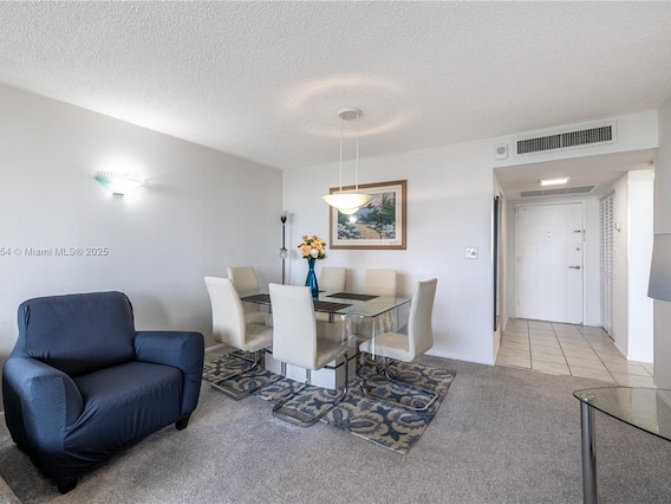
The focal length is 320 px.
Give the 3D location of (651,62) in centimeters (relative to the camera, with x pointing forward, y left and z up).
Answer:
(206, -205, 123)

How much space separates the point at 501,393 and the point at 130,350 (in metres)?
2.99

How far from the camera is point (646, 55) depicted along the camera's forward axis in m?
1.99

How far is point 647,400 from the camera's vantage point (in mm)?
1497

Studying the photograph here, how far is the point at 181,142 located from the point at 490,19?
10.4ft

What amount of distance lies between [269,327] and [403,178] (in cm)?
243

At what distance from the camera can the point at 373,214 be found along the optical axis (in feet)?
13.8

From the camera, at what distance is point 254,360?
3.41 meters

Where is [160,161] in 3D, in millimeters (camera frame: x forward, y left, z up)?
(3368, 1867, 962)

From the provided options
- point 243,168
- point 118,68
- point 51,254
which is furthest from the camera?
point 243,168

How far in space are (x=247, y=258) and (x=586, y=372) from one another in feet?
13.4

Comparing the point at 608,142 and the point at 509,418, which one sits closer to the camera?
the point at 509,418

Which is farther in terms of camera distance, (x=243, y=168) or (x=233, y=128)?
(x=243, y=168)

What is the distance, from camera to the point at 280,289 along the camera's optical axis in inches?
90.7

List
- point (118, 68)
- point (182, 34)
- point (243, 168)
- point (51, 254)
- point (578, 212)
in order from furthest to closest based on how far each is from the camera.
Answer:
1. point (578, 212)
2. point (243, 168)
3. point (51, 254)
4. point (118, 68)
5. point (182, 34)

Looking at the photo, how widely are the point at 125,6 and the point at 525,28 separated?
2.12 metres

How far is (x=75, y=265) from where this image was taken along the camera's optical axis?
273cm

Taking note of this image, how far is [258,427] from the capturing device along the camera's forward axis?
2199 millimetres

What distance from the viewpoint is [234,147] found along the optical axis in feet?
12.6

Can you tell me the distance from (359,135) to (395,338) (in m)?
2.13

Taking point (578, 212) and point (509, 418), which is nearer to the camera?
point (509, 418)

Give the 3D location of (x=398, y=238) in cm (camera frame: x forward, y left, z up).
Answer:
(404, -80, 17)

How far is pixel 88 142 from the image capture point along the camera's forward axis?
2796 millimetres
